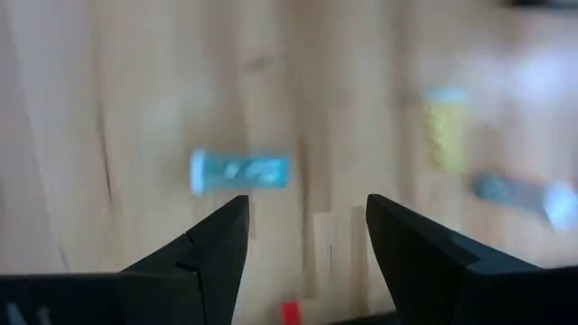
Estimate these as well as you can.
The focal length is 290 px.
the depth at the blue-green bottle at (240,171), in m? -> Approx. 0.208 m
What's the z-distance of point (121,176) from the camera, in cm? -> Approx. 19.4 cm
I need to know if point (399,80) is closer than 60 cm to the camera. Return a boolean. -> True
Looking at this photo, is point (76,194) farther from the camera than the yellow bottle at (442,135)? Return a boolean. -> False
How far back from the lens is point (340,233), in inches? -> Approx. 9.0 in
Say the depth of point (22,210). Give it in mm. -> Approx. 185 mm
